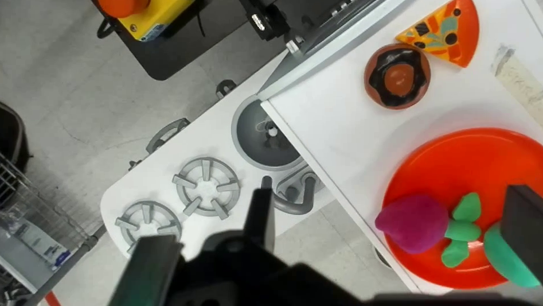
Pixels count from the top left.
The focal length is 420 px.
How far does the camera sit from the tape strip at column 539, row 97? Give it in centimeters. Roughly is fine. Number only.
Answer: 40
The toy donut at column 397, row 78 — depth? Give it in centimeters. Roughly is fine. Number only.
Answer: 37
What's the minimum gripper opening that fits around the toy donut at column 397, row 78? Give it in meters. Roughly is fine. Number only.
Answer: 0.06
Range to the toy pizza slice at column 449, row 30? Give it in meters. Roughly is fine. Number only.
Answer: 0.36
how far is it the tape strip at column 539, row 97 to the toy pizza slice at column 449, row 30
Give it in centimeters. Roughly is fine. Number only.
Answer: 11
